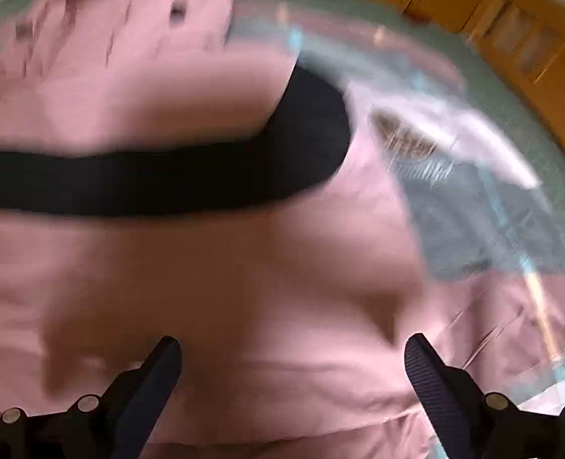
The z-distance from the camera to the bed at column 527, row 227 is 12.8 inches.
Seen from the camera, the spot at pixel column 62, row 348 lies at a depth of 4.0 inches.
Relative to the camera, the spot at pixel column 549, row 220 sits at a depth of 14.3 inches.
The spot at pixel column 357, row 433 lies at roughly 4.4 inches from the camera.
